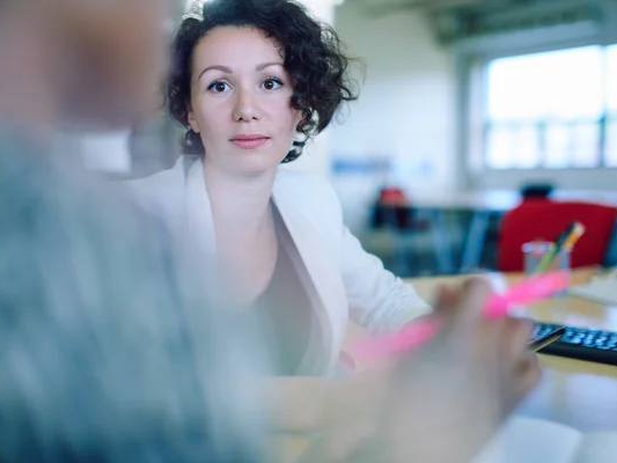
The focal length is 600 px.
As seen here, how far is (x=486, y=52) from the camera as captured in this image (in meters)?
0.59

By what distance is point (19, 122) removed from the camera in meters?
0.24

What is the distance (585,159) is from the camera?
724mm

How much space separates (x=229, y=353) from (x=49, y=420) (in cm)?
8

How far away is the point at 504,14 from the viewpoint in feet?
2.01

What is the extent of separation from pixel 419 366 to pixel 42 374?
17 cm

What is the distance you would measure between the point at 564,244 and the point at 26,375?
0.89m

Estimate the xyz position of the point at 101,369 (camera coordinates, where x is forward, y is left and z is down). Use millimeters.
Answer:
(233, 82, 54)

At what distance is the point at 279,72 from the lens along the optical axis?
410 millimetres

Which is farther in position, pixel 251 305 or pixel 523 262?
pixel 523 262

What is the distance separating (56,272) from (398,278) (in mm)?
336

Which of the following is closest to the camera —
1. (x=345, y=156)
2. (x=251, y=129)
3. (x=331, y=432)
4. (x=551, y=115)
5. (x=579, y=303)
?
(x=331, y=432)

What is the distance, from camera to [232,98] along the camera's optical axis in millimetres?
402

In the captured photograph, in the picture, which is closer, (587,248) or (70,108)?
(70,108)

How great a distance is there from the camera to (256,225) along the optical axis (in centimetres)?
43

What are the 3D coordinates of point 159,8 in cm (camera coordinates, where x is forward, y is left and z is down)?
(27, 7, -10)

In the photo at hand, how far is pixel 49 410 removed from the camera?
0.76 feet

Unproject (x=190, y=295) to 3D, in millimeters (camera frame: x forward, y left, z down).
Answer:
(257, 51, 28)

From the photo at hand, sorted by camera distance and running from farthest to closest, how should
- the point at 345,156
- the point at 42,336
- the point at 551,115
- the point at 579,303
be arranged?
the point at 579,303, the point at 551,115, the point at 345,156, the point at 42,336

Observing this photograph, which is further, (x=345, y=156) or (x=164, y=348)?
(x=345, y=156)

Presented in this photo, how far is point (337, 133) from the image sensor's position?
479 mm

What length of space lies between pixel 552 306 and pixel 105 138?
90cm

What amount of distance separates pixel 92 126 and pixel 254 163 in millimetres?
172
